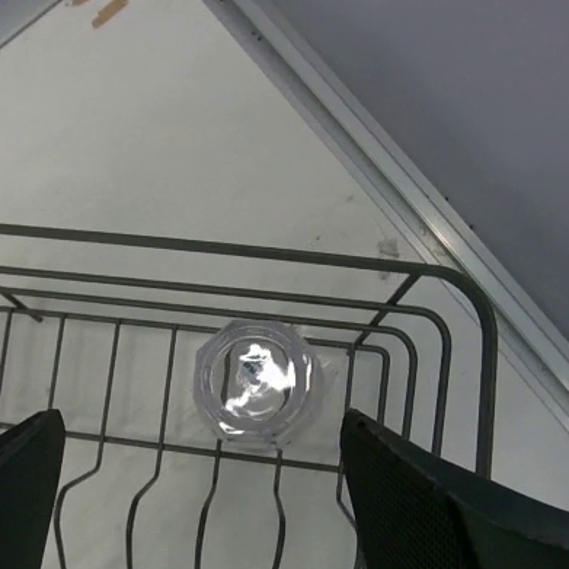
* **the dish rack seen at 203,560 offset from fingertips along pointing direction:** 0.02 m
